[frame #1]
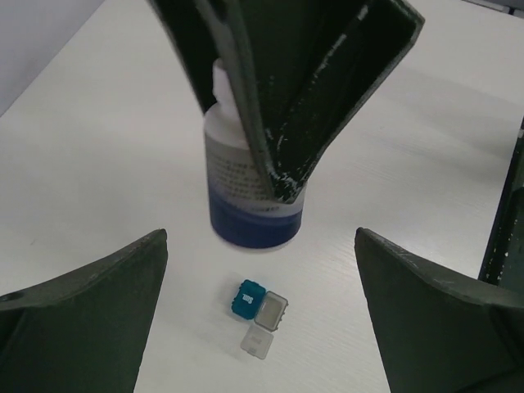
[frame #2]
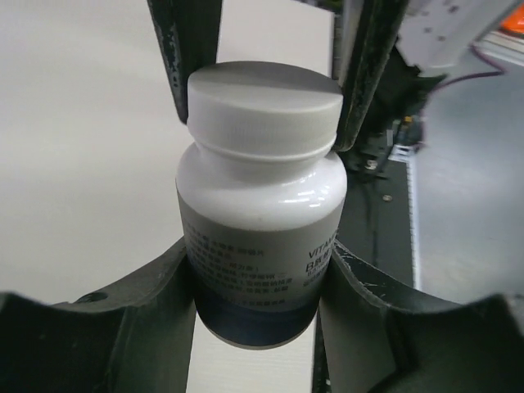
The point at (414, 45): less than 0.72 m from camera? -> yes
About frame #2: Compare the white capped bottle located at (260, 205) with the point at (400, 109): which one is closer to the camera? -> the white capped bottle located at (260, 205)
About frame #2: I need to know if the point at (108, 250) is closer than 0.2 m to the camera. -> no
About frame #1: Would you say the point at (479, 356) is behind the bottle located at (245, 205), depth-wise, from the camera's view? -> no
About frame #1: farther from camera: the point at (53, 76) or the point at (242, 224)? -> the point at (53, 76)
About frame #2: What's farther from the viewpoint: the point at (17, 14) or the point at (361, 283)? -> the point at (17, 14)
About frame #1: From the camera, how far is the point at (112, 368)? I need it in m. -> ~0.099 m
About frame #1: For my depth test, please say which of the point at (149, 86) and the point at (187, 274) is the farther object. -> the point at (149, 86)
